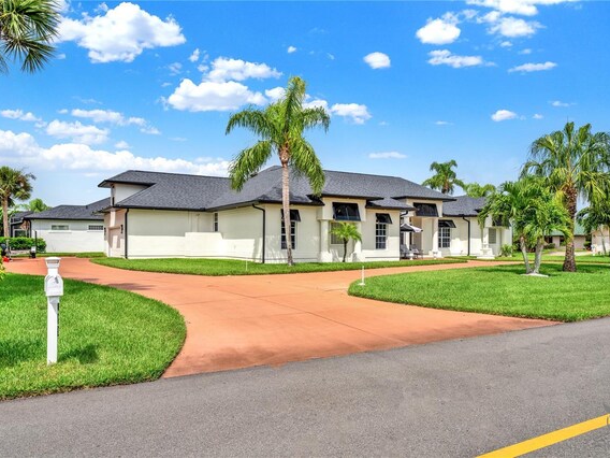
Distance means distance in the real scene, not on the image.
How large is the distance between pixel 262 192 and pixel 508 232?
948 inches

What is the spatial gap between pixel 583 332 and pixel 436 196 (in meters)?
27.2

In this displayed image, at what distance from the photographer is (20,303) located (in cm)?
1048

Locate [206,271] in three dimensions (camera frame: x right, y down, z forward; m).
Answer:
(-4.37, 1.88, 19.91)

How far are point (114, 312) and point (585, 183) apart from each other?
68.0 ft

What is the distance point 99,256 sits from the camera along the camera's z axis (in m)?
34.3

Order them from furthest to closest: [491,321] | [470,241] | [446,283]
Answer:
1. [470,241]
2. [446,283]
3. [491,321]

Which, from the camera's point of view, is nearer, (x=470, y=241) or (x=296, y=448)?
(x=296, y=448)

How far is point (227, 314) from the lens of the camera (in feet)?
32.4

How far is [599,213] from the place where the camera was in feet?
76.7

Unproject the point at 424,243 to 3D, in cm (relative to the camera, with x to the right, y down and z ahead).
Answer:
(954, 115, 3569)

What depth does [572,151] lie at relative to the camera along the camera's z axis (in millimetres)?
21329

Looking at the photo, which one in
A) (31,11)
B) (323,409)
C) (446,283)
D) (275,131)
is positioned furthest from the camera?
(275,131)

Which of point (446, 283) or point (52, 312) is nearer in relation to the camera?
point (52, 312)

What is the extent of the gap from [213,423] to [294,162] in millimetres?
19679

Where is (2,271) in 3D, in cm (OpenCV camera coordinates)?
(-408, 57, 605)

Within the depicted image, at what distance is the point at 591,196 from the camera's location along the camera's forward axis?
20767mm

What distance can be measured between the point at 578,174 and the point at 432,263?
971 centimetres

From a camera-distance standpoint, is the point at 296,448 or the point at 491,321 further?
the point at 491,321

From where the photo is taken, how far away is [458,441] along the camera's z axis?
149 inches

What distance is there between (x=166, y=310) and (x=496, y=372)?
7049 millimetres

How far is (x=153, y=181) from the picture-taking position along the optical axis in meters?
33.2

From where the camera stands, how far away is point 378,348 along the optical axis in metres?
6.95
